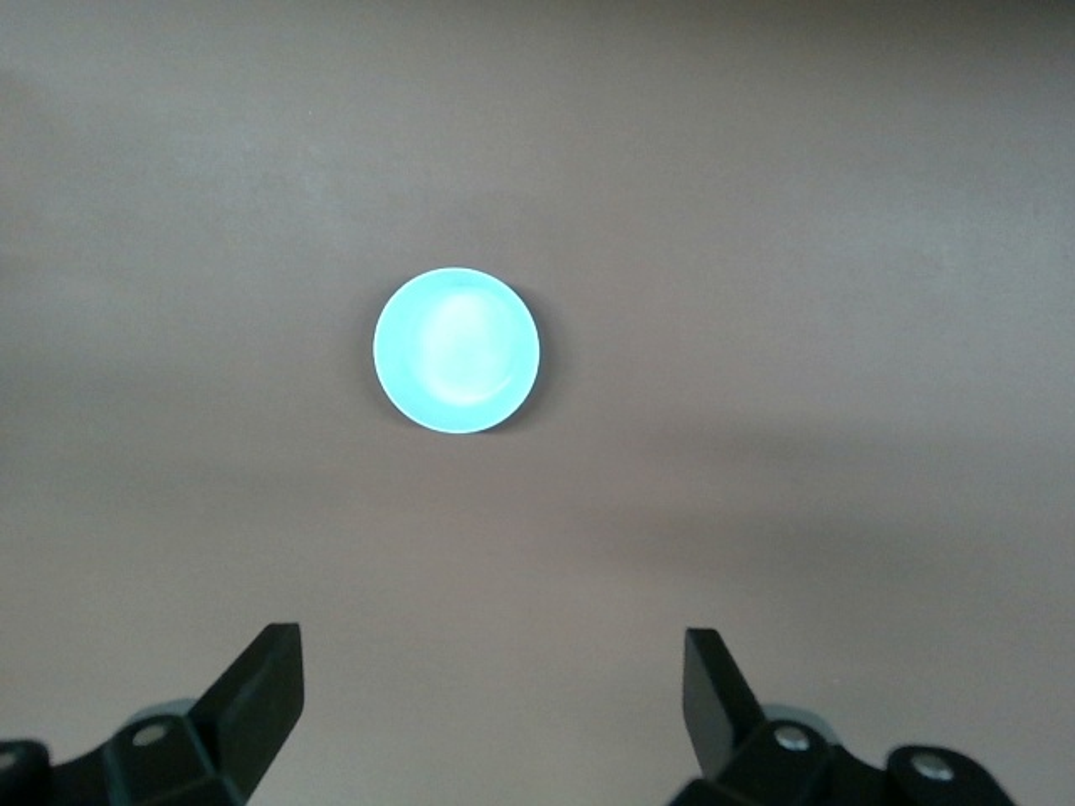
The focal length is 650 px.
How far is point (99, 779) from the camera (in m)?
0.097
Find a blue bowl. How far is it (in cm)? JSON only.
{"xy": [457, 353], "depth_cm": 50.5}
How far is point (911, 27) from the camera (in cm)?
46.2
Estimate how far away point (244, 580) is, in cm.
54.7
